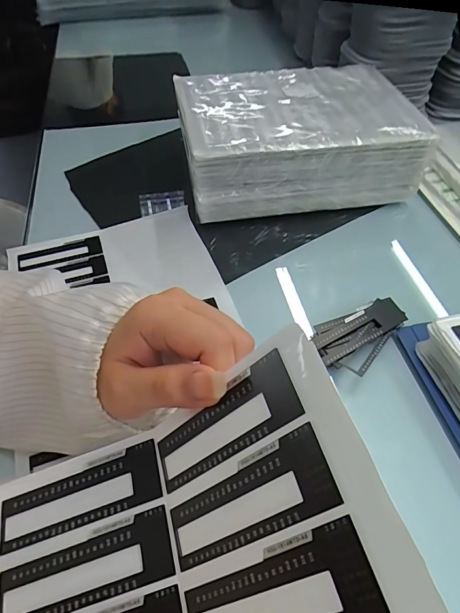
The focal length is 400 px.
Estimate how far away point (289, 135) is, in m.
0.446
